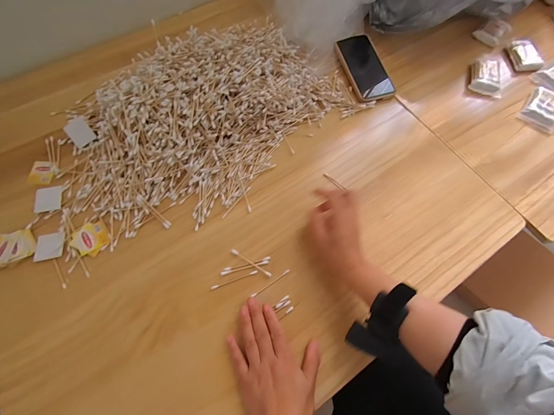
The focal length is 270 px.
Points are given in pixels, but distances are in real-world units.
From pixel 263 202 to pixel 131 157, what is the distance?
229 millimetres

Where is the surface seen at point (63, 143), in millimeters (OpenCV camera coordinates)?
(-387, -117, 485)

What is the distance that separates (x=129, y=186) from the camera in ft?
1.449

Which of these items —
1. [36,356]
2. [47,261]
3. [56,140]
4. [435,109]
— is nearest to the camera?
[36,356]

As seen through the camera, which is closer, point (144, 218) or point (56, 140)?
point (144, 218)

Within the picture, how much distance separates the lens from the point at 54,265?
15.71 inches

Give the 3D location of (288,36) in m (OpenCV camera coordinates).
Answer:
(0.024, -0.364, 0.572)

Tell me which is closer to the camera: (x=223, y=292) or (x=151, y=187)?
(x=223, y=292)

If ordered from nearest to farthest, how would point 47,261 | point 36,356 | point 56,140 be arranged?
point 36,356
point 47,261
point 56,140

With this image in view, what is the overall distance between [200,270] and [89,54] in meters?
0.560

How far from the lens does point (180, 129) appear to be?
443 mm

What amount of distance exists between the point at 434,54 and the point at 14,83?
900 mm

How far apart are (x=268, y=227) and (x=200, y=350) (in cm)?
19.9

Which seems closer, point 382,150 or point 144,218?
point 144,218

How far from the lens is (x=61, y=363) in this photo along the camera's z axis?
34.1 centimetres

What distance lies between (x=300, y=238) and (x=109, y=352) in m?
0.303

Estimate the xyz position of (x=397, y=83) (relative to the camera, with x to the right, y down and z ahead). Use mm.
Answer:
(290, -299, 648)

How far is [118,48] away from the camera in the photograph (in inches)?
24.20

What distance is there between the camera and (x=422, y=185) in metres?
0.475

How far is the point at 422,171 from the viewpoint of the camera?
48.1 cm

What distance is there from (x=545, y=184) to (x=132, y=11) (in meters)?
0.923

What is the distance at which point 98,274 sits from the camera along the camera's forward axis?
1.310 feet

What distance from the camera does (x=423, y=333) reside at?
30.4 cm
